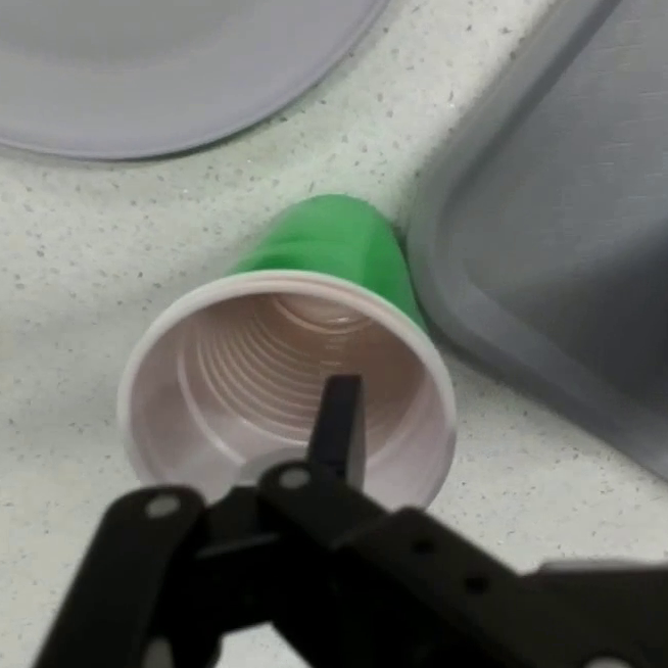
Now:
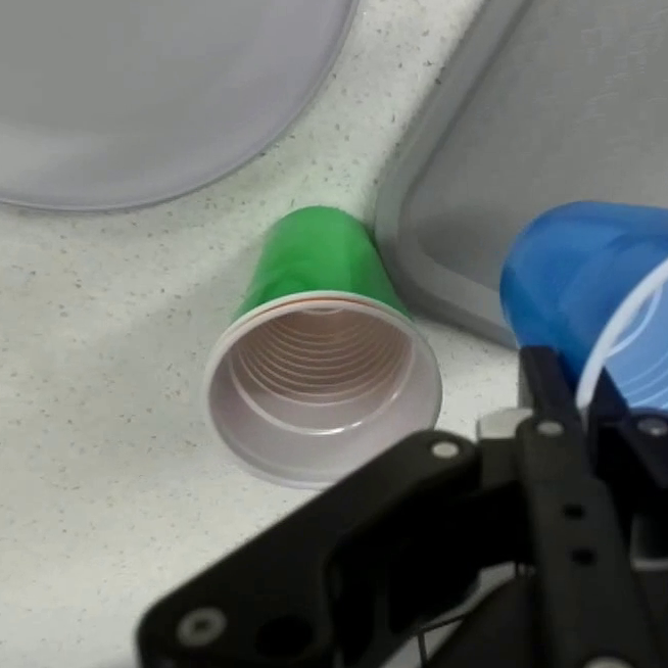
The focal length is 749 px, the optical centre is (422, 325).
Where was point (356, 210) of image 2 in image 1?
[388, 208]
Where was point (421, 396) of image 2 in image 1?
[425, 453]
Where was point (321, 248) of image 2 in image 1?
[334, 234]
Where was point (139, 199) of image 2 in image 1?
[123, 151]
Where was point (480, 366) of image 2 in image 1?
[515, 431]
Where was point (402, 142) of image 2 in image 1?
[459, 128]
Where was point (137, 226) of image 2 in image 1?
[120, 188]
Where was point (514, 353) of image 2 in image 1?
[562, 422]
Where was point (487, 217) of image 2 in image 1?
[552, 240]
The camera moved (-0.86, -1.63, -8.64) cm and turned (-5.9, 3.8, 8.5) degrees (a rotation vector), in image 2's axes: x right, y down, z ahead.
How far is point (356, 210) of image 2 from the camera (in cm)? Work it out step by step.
Same point in image 1: (388, 208)
Lens distortion: small
Corrected for the turn = (388, 208) rotated by (5.9, -3.8, -8.5) degrees = (314, 137)
Shift in y = 137 - 210 = -73 px
Pixels from centre = 137 - 325 = -188 px
Depth = (focal length · move down - pixels from centre · move ahead) / shift = (749 · (-1.63) - (-188) · (-8.64)) / (-73) = (-1220.87 - 1624.32) / (-73) = -2845.19 / (-73) = 39.0 cm
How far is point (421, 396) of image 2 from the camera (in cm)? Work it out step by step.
Same point in image 1: (425, 453)
Lens distortion: small
Corrected for the turn = (425, 453) rotated by (5.9, -3.8, -8.5) degrees = (389, 377)
Shift in x = 389 - 421 = -32 px
Pixels from centre = 389 - 422 = -33 px
Depth = (focal length · move right - pixels from centre · move ahead) / shift = (749 · (-0.86) - (-33) · (-8.64)) / (-32) = (-644.14 - 285.12) / (-32) = -929.26 / (-32) = 29.0 cm
